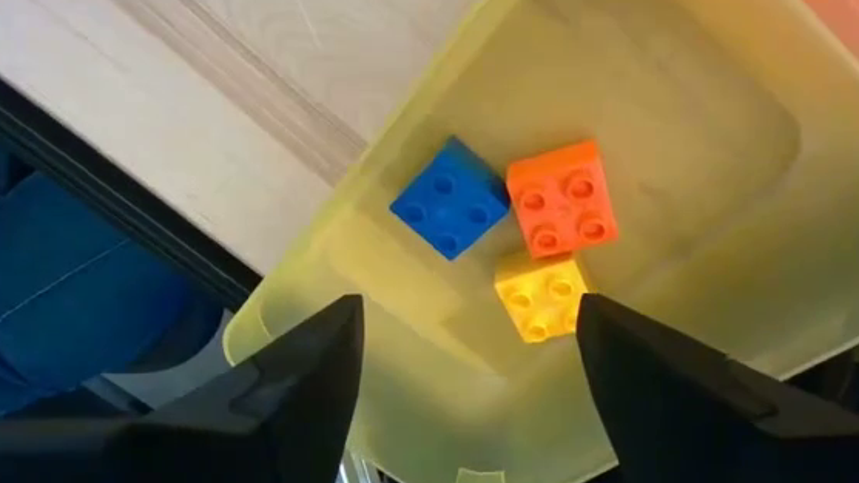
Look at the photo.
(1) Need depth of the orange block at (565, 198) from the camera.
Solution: 166 millimeters
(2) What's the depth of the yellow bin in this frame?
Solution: 170 millimeters
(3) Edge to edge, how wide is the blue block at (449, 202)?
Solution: 31 millimeters
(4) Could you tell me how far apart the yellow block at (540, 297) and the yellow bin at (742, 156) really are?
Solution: 84 millimeters
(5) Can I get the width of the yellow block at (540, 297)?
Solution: 32 millimeters
